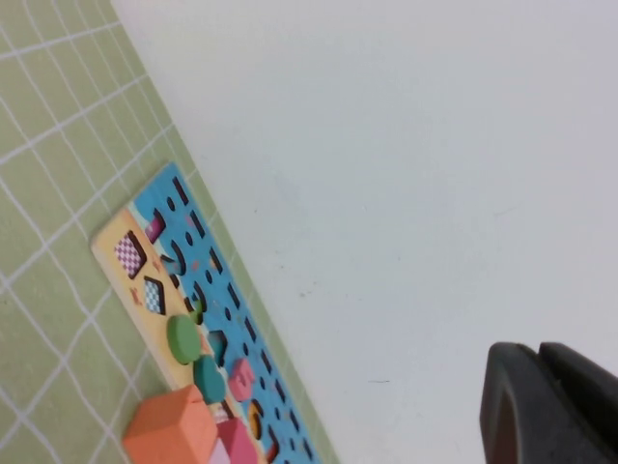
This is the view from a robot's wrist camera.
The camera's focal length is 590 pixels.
Prompt: delta depth pixel column 439, row 402 vs pixel column 194, row 50?
A. 62.0cm
B. 28.3cm
C. 12.9cm
D. 135.8cm
Response: C

Prompt: Quick one: depth of pixel column 575, row 27?
A. 90.4cm
B. 51.4cm
Response: B

Prompt: Using depth, how far is pixel column 416, row 177 from pixel column 324, row 121?
A. 5.7cm
B. 10.6cm
C. 3.0cm
D. 19.8cm
Response: B

Prompt: How far into the scene is pixel column 324, row 121, counting from the camera?
A. 35.2cm
B. 92.6cm
C. 57.1cm
D. 150.2cm
Response: C

Prompt: What's the distance from my viewpoint to pixel column 411, row 50?
A. 53.8cm
B. 79.5cm
C. 117.3cm
Response: A

Prompt: For this image, determine the depth of pixel column 416, row 177.
A. 41.0cm
B. 28.9cm
C. 58.2cm
Response: C

